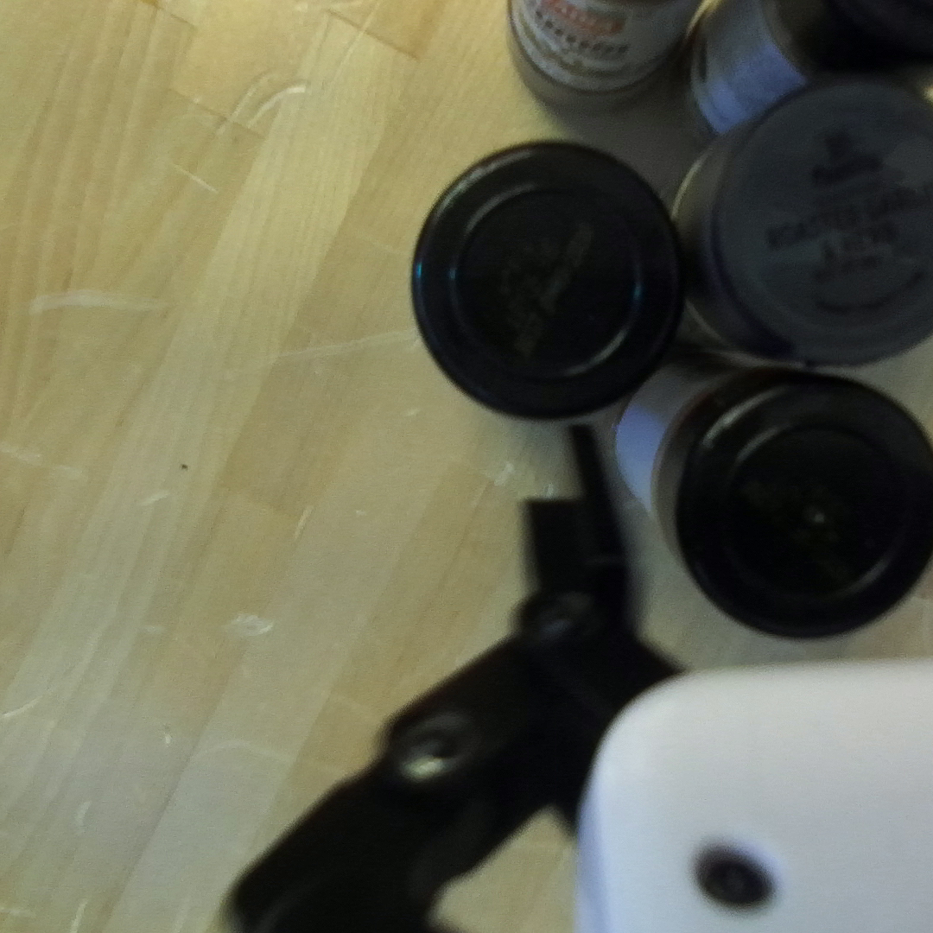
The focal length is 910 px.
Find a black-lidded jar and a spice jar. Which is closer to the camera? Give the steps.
Black-lidded jar: pixel (830, 215), depth ≈ 13.7 cm
Spice jar: pixel (594, 47), depth ≈ 18.9 cm
Compare the depths: 13.7 < 18.9
Answer: black-lidded jar
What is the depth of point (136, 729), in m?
0.27
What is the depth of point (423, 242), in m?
0.15
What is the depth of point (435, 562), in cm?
26.1
